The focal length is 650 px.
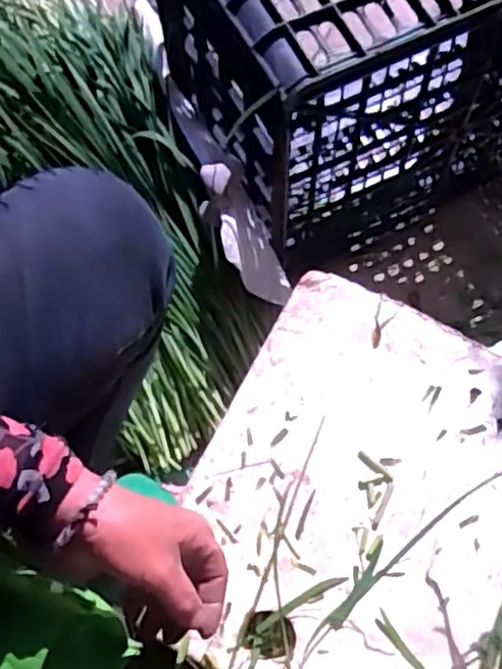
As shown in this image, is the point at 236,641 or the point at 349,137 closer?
the point at 236,641

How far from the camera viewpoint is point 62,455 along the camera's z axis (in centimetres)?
38.8

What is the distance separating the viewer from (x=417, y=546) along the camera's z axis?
526 mm

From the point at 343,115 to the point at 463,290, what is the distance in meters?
0.330

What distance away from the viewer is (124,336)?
451 mm

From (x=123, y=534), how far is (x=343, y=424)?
24.3 centimetres

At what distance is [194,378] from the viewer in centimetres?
72.5

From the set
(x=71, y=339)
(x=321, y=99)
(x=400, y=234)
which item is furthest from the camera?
(x=400, y=234)

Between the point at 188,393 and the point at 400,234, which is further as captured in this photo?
the point at 400,234

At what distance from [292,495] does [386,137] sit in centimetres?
40.0

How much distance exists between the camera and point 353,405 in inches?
22.36

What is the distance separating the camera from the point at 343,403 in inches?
22.40

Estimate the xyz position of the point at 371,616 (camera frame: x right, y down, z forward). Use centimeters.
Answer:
(10.4, 24.2, 51.4)

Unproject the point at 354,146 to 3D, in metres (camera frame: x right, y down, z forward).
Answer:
(0.110, -0.187, 0.711)

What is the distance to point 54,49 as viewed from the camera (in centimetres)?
75.0

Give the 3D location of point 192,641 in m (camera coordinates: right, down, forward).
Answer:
(-0.051, 0.268, 0.527)

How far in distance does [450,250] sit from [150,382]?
45.1 cm

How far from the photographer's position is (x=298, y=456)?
0.561 metres

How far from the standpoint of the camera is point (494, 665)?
1.568 feet

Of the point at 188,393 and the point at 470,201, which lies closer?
the point at 188,393

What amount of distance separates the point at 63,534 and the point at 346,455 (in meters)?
0.264

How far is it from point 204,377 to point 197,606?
0.355m

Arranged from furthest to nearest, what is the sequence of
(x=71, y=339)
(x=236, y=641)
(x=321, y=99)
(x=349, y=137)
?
(x=349, y=137), (x=321, y=99), (x=236, y=641), (x=71, y=339)
